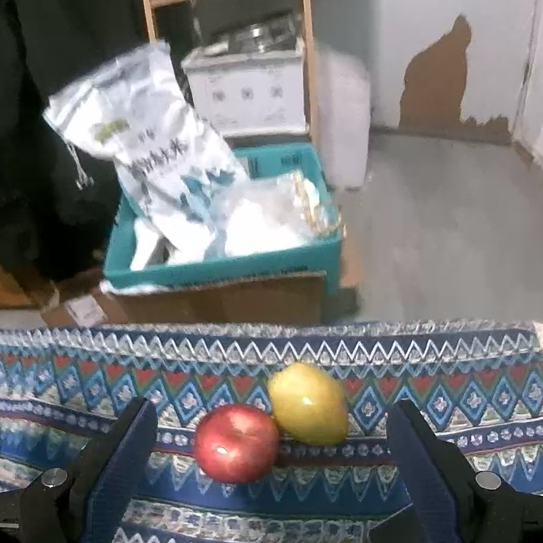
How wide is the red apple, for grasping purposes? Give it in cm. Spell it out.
seven centimetres
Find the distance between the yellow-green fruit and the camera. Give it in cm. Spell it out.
thirty centimetres
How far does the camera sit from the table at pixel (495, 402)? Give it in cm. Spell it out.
thirty-one centimetres
